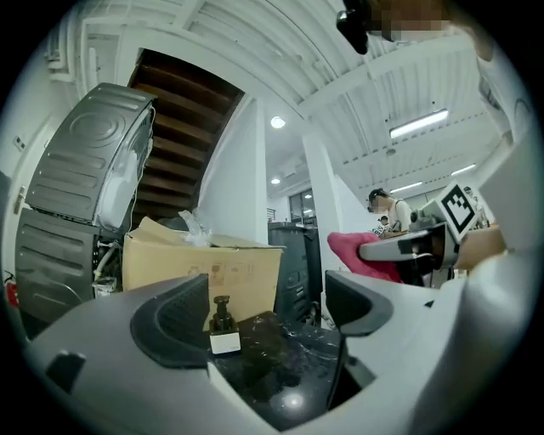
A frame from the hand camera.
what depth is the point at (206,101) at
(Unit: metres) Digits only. 1.126
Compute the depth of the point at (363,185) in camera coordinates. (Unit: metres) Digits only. 3.843
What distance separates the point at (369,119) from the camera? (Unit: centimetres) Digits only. 153.3
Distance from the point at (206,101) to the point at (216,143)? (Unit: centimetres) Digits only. 54.0
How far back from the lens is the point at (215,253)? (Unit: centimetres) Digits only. 34.3
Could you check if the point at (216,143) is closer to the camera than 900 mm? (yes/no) No.
